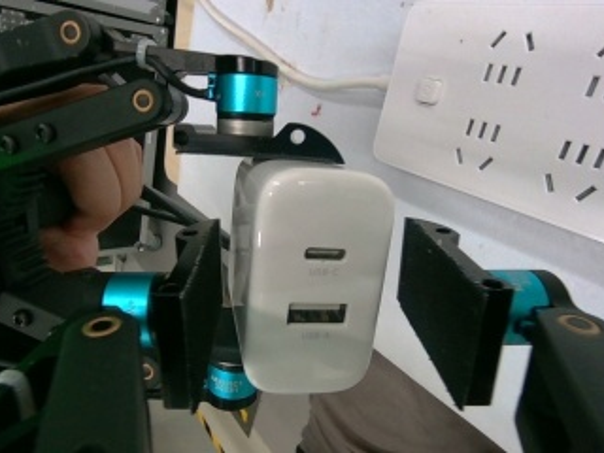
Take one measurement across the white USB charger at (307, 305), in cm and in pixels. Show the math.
True span ~ 3.9 cm
Opposite edges: (302, 393), (316, 163)
Span in the image = sqrt((316 - 302)**2 + (393 - 163)**2) = 230 px
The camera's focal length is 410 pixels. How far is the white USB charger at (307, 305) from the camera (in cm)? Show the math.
Distance from the camera = focal length * true span / span in the image = 410 * 3.9 / 230 = 7.0 cm
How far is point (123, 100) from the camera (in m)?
0.079
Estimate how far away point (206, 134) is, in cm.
7.9
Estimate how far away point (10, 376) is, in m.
0.071
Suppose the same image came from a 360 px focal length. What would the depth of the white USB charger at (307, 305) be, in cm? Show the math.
Distance from the camera = focal length * true span / span in the image = 360 * 3.9 / 230 = 6.1 cm
